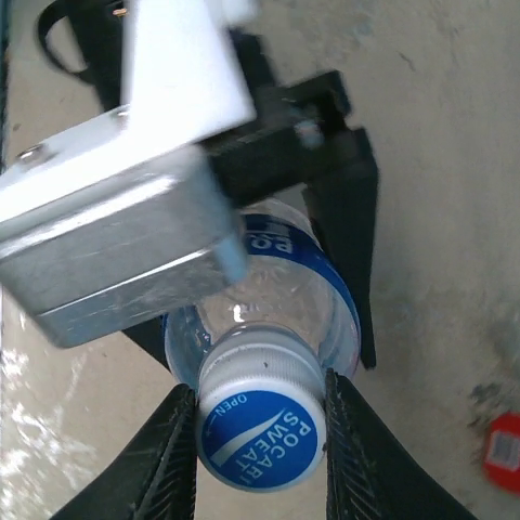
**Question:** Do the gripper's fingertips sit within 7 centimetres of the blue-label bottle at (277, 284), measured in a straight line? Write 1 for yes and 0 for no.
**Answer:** 1

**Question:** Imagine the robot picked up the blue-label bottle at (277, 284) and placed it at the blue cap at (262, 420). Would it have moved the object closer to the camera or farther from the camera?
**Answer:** closer

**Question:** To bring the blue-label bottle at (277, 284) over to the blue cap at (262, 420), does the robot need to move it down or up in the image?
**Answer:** down

